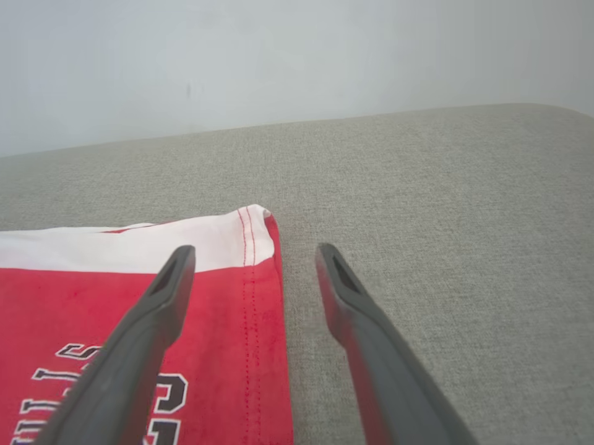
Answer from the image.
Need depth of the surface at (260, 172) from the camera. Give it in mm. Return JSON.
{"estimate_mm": 249}
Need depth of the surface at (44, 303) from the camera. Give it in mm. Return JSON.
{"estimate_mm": 147}
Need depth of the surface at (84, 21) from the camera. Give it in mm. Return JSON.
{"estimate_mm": 384}
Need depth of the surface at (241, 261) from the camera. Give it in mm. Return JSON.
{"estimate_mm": 170}
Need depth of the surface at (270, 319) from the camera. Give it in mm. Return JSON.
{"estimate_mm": 145}
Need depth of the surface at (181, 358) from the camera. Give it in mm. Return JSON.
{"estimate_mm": 128}
